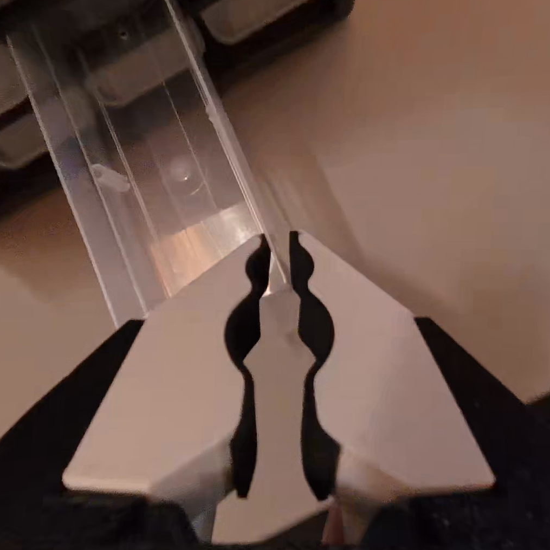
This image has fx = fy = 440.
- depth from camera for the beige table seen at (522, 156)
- ~23.4 centimeters
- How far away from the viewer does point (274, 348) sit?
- ~25.9 centimeters
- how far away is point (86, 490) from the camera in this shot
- ~6.4 centimeters
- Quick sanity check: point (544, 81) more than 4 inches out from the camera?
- yes
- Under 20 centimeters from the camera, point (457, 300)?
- no
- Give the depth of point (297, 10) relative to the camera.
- ~21.8 centimeters
